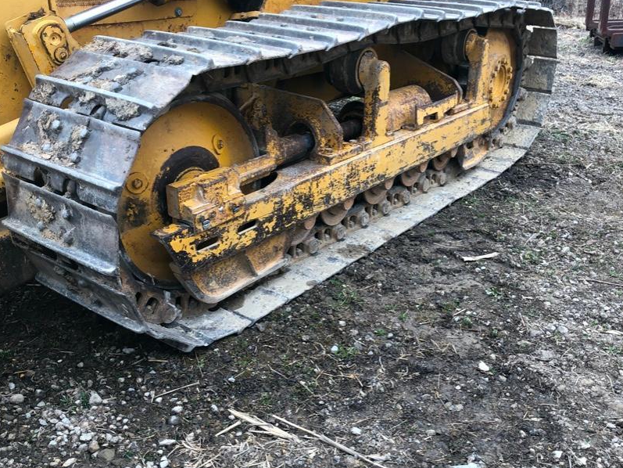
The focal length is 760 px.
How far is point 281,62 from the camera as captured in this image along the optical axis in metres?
3.86

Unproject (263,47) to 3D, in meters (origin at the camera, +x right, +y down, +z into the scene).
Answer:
(-0.22, -0.86, 3.53)

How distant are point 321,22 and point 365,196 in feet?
3.87

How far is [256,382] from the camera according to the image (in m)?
3.38

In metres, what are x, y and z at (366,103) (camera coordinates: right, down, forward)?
(0.33, -0.78, 4.55)

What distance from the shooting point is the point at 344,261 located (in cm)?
442

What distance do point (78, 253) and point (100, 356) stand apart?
1.89ft

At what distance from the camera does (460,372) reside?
3.46 meters

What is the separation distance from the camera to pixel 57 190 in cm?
329

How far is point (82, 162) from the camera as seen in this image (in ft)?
10.4

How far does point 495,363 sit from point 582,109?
5.46 m

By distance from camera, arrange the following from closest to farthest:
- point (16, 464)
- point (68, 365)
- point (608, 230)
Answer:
point (16, 464) < point (68, 365) < point (608, 230)

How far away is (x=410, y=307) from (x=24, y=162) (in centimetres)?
204

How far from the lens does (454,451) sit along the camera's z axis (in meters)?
2.95

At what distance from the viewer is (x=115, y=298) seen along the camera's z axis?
329 centimetres

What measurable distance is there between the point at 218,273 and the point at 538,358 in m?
1.61

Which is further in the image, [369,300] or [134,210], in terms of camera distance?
[369,300]

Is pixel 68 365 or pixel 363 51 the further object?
pixel 363 51

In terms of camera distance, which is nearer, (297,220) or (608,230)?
(297,220)

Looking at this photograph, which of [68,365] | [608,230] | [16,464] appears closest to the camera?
[16,464]

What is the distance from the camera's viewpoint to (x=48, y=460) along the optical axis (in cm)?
291

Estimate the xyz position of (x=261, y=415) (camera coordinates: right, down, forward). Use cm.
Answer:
(-21, 77, 318)

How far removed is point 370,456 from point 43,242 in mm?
1668
